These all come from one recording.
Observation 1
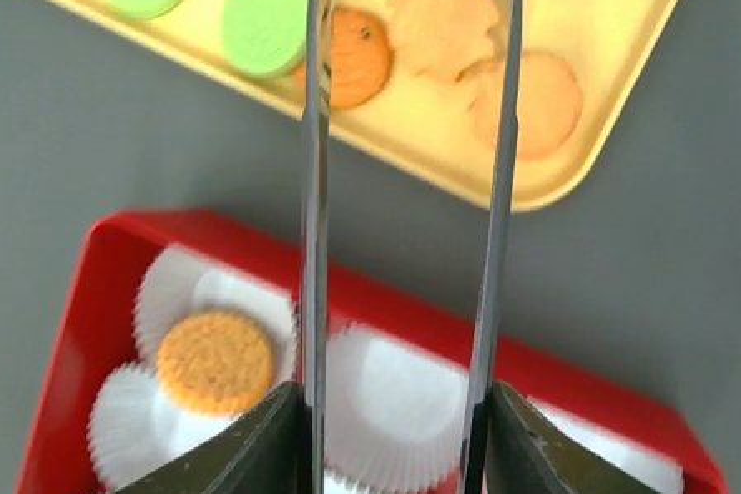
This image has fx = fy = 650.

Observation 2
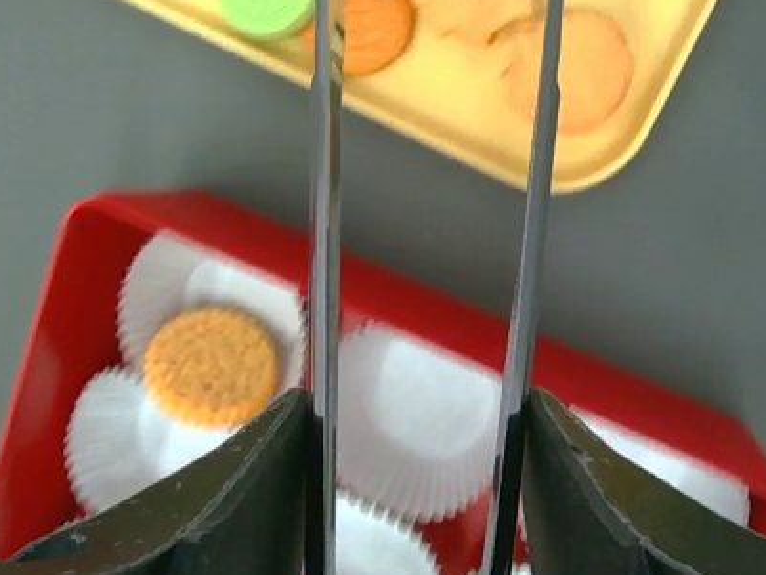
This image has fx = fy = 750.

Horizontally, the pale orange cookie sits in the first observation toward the left.
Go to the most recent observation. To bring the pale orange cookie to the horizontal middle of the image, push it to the right.
